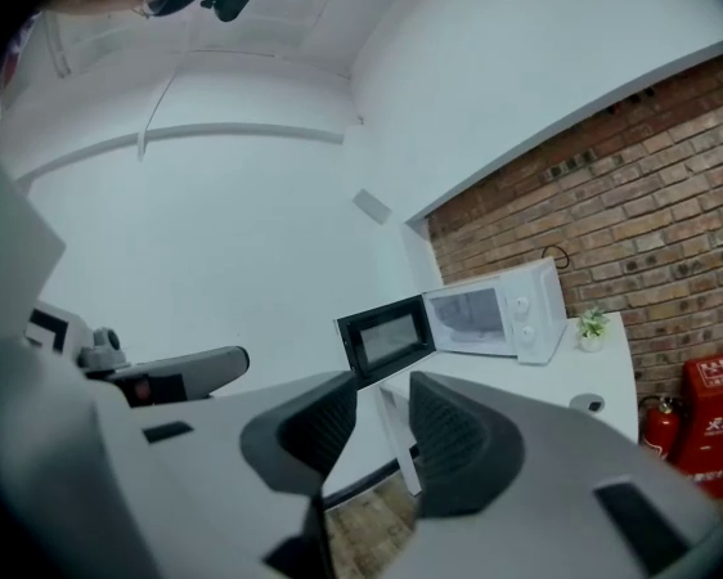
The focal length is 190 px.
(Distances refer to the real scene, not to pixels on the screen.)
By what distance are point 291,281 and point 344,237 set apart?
375 millimetres

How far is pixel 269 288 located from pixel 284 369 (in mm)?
365

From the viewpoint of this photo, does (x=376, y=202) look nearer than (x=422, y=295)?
No

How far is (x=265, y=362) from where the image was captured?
78.6 centimetres

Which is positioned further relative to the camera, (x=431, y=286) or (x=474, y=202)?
(x=431, y=286)

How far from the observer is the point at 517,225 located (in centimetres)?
63.7

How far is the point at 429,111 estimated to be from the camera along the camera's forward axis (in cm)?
67.7

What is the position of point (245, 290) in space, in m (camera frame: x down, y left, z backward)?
(0.007, 0.513, -0.801)

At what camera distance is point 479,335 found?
0.635 meters

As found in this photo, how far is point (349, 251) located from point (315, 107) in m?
1.110

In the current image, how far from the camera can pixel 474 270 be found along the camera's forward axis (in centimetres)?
87.3

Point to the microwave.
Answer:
(494,318)

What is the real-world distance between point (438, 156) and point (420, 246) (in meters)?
0.491

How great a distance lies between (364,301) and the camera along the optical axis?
1030 mm

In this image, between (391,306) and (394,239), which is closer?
(391,306)

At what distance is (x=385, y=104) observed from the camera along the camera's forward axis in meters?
0.902

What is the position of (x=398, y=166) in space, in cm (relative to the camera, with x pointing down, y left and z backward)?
(-68.7, -19.5, -95.3)

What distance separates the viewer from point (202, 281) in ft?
2.387
